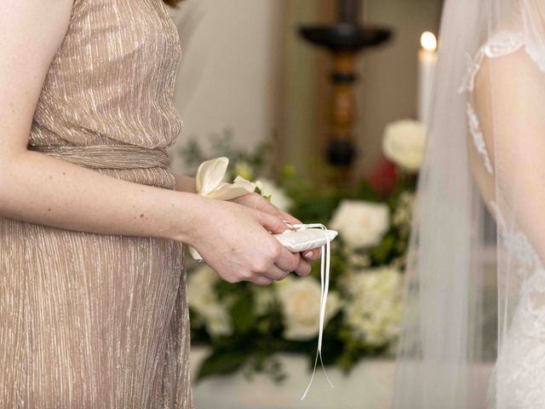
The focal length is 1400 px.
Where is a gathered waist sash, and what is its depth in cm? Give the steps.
Position in the image: (107, 155)
Opposite edges: (27, 148), (169, 158)
Span in the image = √((169 - 27)² + (158 - 148)²) = 142 px
Actual span ≈ 15.3 cm
Distance from the camera = focal length · actual span / span in the image = 1400 · 15.3 / 142 = 150.8 cm
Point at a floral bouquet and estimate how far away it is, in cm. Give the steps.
Position in the image: (298, 299)
Opposite edges: (201, 378), (423, 130)
Span in the image = √((423 - 201)² + (378 - 130)²) = 333 px
Actual span ≈ 55.0 cm
Distance from the camera = focal length · actual span / span in the image = 1400 · 55.0 / 333 = 231.2 cm
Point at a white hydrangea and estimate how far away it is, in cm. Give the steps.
Position in the image: (375, 305)
Opposite edges: (373, 345), (377, 267)
Span in the image = √((377 - 373)² + (345 - 267)²) = 78 px
Actual span ≈ 12.6 cm
Distance from the camera = focal length · actual span / span in the image = 1400 · 12.6 / 78 = 226.2 cm
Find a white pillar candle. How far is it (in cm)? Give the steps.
Position in the image: (426, 74)
Opposite edges: (423, 122), (428, 31)
Span in the image = √((428 - 423)² + (122 - 31)²) = 91 px
Actual span ≈ 14.6 cm
Distance from the camera = focal length · actual span / span in the image = 1400 · 14.6 / 91 = 224.6 cm
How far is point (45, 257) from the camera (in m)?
1.497
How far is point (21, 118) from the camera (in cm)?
142.4
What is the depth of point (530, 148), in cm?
172.8
